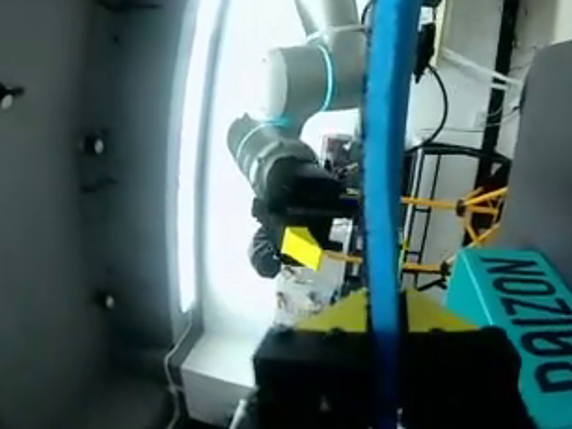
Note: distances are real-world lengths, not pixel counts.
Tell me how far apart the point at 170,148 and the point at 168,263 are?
1.043 m

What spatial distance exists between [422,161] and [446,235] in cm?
84.9

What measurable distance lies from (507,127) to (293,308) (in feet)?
8.072

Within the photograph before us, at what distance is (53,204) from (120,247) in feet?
2.984

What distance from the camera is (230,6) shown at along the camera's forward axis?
9.465 feet

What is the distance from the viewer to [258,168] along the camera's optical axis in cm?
48.3

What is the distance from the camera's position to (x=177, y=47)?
2.816 metres

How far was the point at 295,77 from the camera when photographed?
0.498 m

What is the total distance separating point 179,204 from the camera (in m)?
3.146

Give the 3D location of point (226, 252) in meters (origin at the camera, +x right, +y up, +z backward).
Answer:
(-0.557, -0.357, -3.606)

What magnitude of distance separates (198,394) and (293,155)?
3692 mm

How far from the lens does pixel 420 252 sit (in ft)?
10.364

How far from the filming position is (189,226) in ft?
11.038

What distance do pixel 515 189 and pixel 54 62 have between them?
9.062ft

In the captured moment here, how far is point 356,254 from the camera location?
2.778m

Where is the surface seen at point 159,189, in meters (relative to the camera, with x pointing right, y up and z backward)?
(-1.095, 0.181, -3.253)

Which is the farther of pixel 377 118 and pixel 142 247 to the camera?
pixel 142 247

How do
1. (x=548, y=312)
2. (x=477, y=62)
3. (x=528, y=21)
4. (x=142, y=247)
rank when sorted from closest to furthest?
(x=548, y=312), (x=528, y=21), (x=477, y=62), (x=142, y=247)

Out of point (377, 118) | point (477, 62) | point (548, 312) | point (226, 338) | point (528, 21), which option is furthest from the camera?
point (226, 338)

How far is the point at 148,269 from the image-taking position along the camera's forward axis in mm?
3555

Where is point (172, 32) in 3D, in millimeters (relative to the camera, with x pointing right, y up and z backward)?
(-969, 1371, -2799)

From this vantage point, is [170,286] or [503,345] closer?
[503,345]

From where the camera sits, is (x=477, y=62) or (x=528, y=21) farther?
(x=477, y=62)
